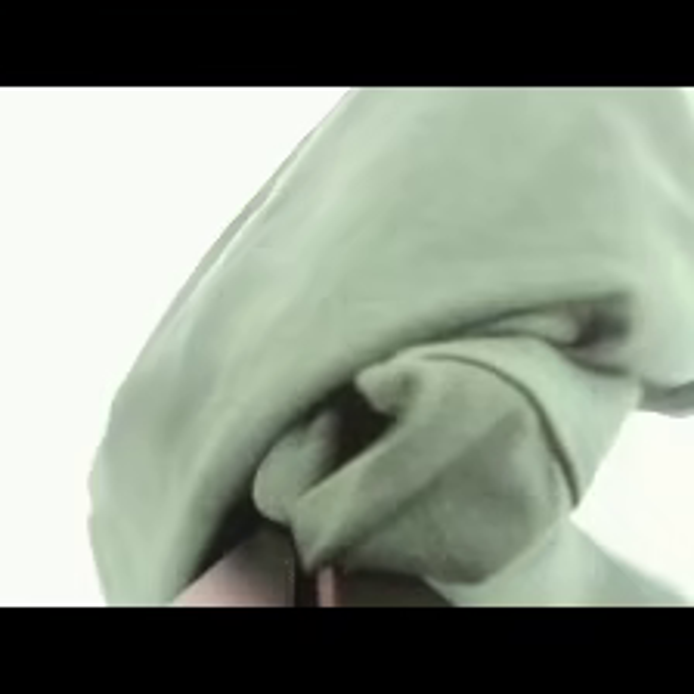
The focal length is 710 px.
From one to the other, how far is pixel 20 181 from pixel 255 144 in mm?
162

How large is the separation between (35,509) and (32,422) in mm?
55

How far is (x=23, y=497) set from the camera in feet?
1.47

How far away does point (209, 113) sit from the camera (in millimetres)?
413

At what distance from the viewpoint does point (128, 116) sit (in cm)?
42.6

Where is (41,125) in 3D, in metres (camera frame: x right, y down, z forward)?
(-0.162, -0.163, 0.445)

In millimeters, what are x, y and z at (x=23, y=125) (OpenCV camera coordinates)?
(-176, -165, 452)

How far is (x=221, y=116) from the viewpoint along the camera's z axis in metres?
0.41

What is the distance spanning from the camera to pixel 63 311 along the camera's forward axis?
0.46 m

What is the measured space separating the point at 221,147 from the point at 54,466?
0.733 ft

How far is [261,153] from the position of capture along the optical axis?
40.4 centimetres

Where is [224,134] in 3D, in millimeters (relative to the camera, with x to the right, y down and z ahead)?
(-44, -145, 411)

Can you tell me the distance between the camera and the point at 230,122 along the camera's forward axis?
0.41 meters

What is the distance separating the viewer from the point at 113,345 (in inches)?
17.59

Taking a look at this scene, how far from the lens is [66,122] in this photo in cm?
44.0

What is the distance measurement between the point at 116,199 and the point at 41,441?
160 millimetres

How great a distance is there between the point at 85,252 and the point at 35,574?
8.07 inches

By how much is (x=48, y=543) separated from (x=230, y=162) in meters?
0.26
